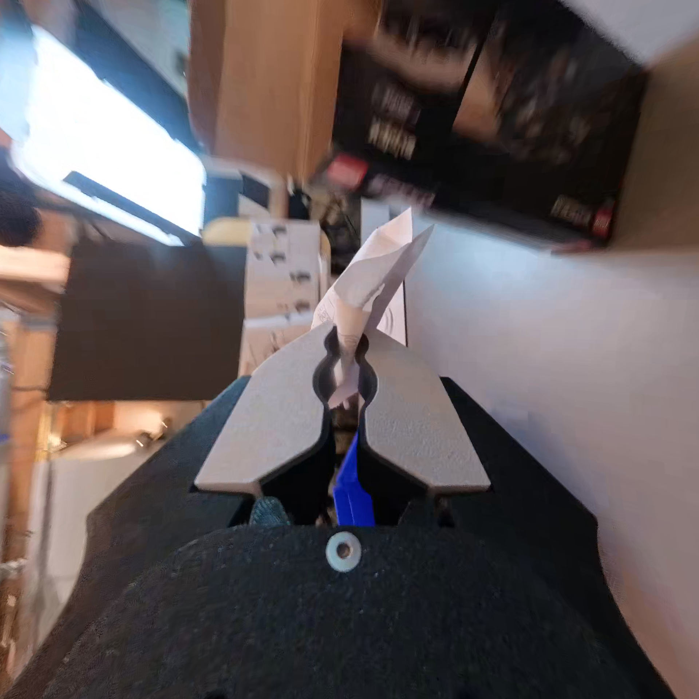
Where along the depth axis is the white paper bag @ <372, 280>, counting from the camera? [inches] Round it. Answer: about 4 in
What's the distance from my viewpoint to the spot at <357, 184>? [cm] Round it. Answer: about 19 cm
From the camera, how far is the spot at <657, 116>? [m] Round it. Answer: about 0.24 m
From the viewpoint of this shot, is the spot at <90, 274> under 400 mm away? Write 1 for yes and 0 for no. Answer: 0
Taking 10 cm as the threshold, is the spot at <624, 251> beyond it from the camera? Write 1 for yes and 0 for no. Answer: 1
